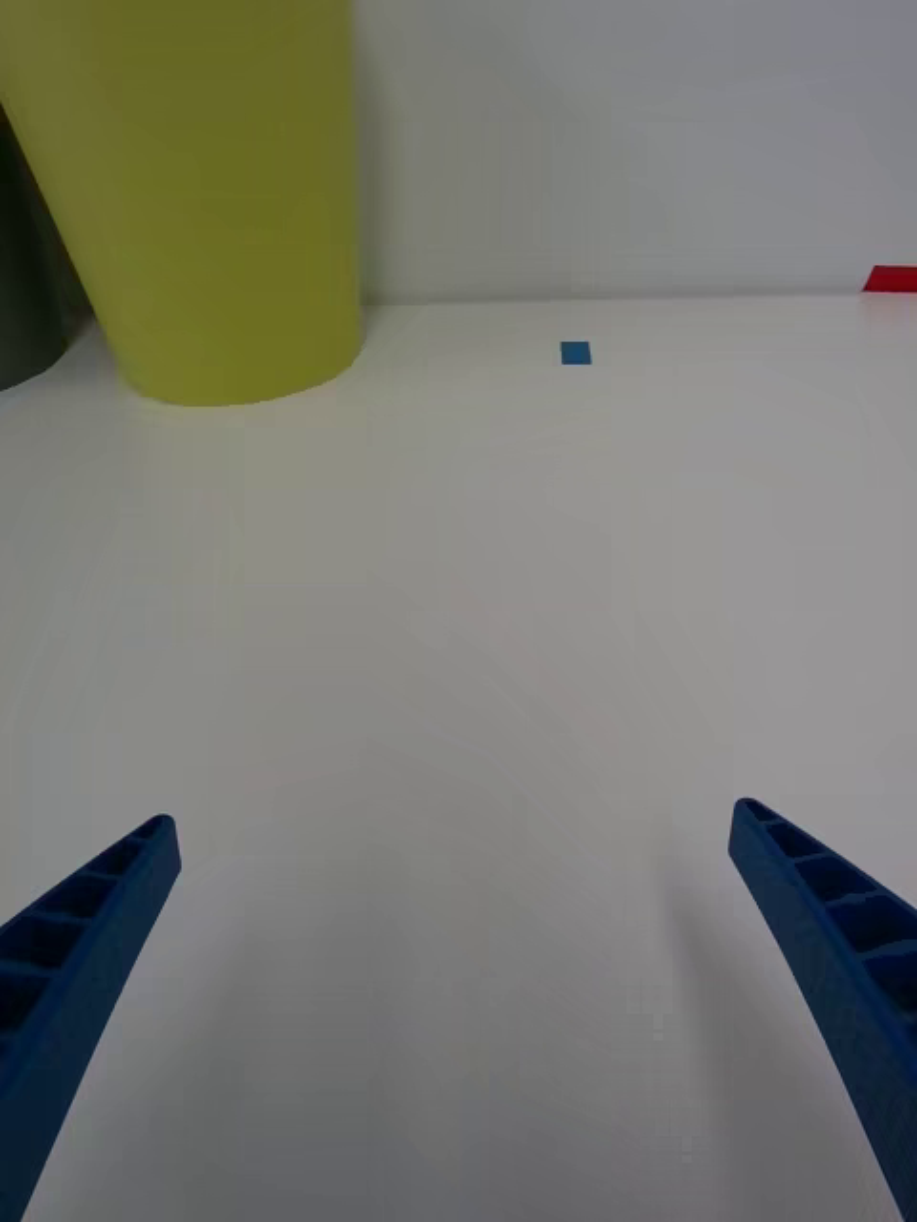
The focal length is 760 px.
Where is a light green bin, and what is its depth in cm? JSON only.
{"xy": [211, 191], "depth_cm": 36.6}
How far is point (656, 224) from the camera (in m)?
0.54
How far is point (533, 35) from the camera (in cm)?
46.5
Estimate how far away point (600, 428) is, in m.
0.41
